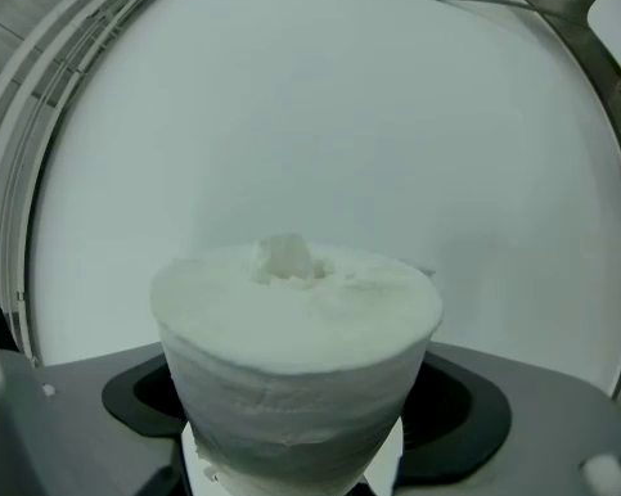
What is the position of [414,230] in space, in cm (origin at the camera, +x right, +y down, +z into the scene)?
(12.4, -1.9, 21.7)

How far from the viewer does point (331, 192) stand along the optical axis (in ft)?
0.736

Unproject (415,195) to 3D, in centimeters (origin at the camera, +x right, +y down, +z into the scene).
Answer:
(12.7, -6.1, 21.6)

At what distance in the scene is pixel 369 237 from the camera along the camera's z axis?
22.3 cm

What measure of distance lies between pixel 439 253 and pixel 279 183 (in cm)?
21.2

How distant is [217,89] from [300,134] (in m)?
0.156

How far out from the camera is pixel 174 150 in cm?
23.1

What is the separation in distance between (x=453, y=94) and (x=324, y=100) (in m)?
0.189

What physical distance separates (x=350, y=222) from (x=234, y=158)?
0.171m

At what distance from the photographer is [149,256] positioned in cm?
23.1

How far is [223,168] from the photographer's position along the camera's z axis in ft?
0.754

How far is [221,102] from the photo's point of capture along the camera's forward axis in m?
0.222

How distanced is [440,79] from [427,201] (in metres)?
0.191

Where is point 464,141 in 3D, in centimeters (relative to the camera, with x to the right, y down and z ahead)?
(21.3, -14.0, 20.7)

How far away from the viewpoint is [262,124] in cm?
22.4

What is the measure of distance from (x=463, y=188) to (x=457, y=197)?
1.7 centimetres

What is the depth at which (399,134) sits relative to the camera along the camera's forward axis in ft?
0.704

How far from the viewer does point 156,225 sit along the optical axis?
0.233m
